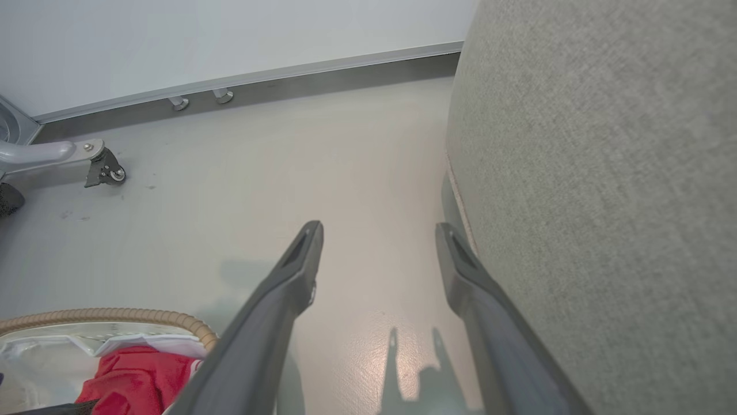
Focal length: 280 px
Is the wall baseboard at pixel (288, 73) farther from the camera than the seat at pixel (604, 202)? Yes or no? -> Yes
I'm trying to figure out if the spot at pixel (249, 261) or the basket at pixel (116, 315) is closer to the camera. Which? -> The nearer one is the basket at pixel (116, 315).
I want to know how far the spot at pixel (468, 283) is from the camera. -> It's roughly 7.9 centimetres from the lens.
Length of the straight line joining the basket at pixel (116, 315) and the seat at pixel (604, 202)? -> About 34.1 centimetres.
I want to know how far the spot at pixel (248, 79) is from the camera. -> Somewhere near 51.6 centimetres.
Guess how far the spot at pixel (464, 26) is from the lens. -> 46.3 centimetres or so.
